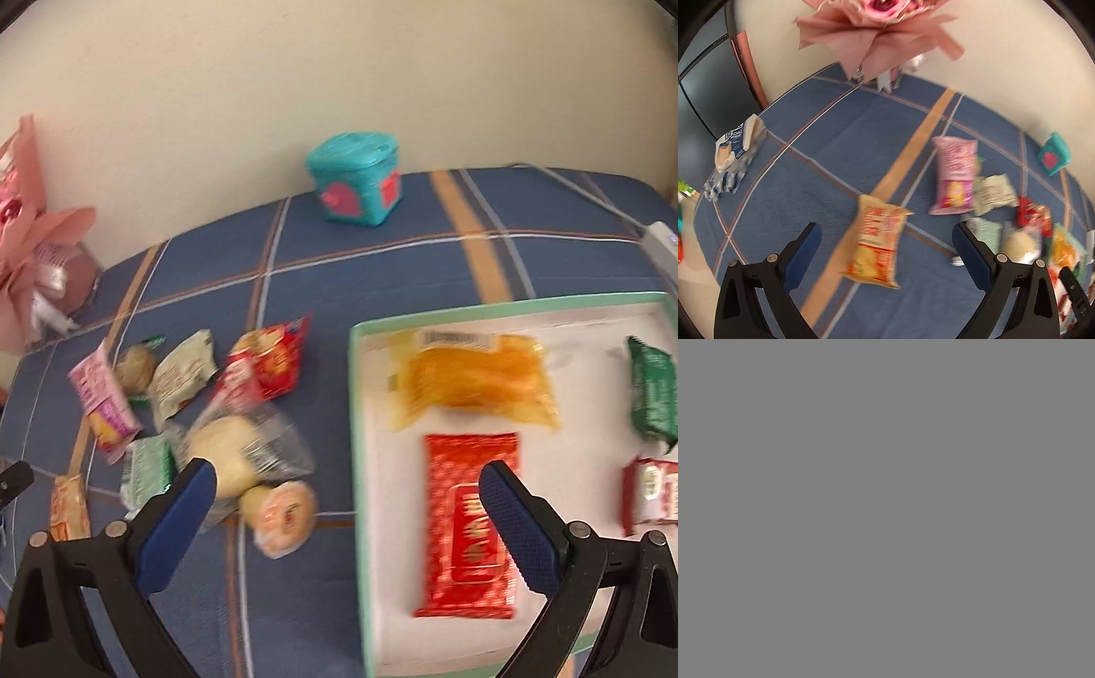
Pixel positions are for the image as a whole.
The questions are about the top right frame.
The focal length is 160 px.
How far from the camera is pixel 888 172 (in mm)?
233

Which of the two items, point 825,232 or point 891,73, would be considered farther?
point 891,73

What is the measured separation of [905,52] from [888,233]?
0.26 m

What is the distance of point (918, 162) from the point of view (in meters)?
0.24

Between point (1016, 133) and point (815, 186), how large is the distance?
0.47 m

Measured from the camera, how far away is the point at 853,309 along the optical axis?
14.3cm

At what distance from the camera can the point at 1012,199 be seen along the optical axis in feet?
0.65

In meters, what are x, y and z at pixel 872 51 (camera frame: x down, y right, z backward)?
(-0.230, -0.024, -0.220)

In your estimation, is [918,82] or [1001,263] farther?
[918,82]

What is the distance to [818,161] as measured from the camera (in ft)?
0.78

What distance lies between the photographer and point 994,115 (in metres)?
0.32

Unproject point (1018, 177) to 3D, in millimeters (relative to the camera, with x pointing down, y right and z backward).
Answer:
(-3, 261, -234)

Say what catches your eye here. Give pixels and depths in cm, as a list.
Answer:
- orange chip bag (875,244): 15.5 cm
- blue cloth (824,146): 25.4 cm
- pink bag (956,175): 18.5 cm

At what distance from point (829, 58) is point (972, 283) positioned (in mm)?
699

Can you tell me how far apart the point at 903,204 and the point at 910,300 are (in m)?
0.13

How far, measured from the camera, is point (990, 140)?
27.5 centimetres

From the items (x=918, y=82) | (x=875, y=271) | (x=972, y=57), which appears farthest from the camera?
(x=918, y=82)

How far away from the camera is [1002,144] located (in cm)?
27.3
